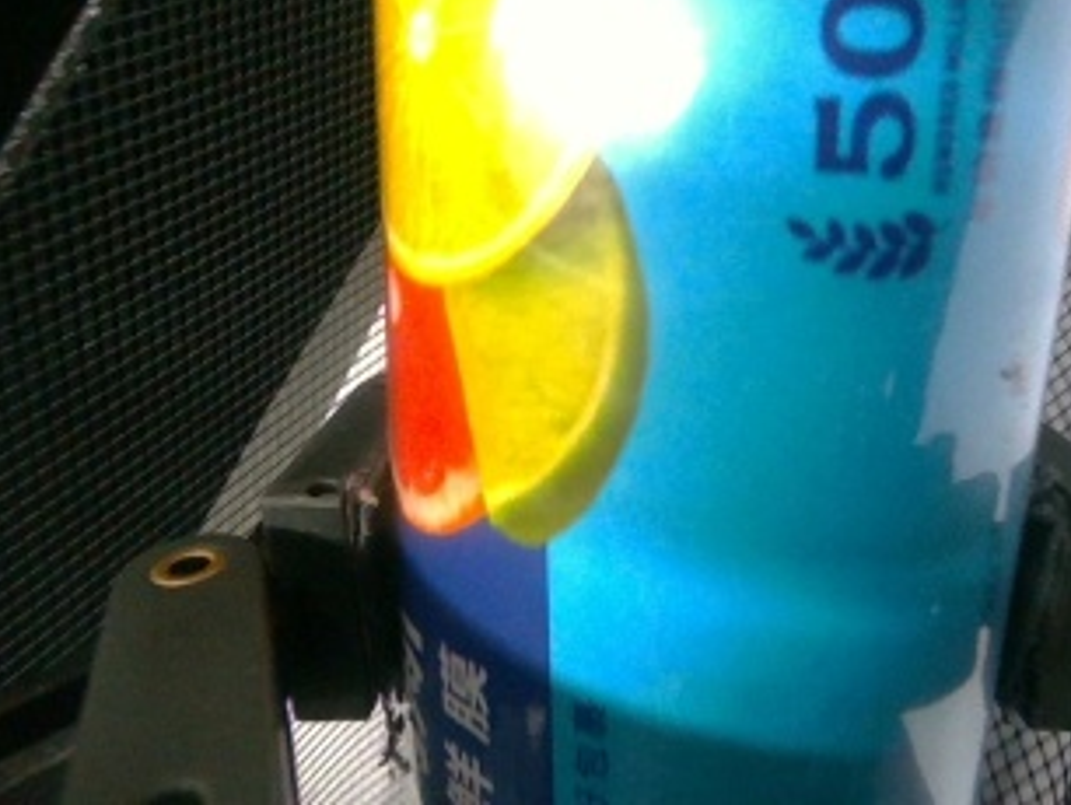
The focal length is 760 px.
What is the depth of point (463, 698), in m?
0.065
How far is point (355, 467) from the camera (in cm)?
7.4
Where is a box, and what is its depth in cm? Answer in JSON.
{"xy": [761, 400], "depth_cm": 5.1}
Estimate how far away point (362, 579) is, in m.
0.070
